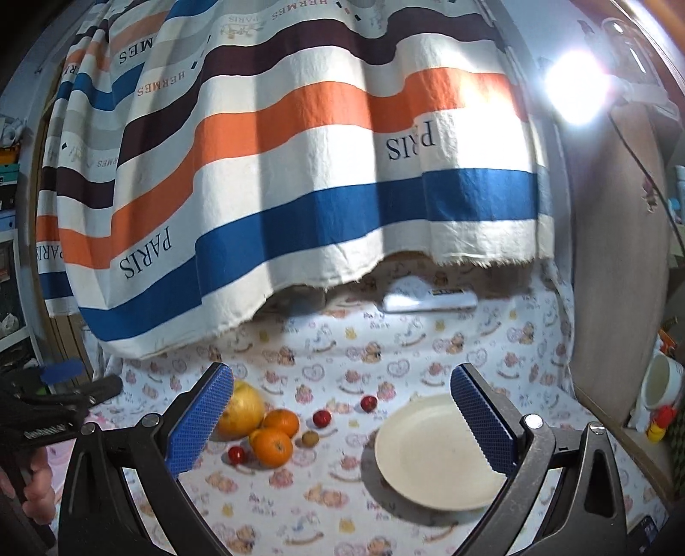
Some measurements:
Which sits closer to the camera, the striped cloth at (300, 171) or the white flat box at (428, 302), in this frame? The striped cloth, by the look of it.
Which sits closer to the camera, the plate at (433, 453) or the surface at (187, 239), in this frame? The plate at (433, 453), by the look of it.
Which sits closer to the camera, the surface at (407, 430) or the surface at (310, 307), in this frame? The surface at (407, 430), by the look of it.
